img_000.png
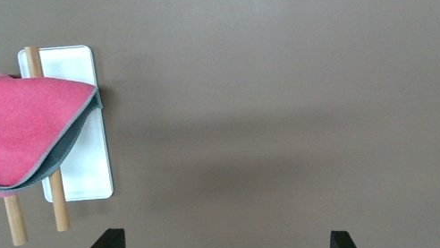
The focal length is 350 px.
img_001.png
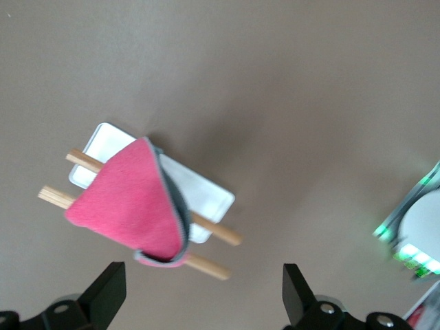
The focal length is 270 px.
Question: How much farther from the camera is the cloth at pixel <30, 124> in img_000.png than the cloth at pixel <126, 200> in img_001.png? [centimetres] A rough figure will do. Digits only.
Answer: 11

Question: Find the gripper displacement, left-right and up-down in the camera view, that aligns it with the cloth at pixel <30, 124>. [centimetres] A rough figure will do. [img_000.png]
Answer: 26 left, 2 up

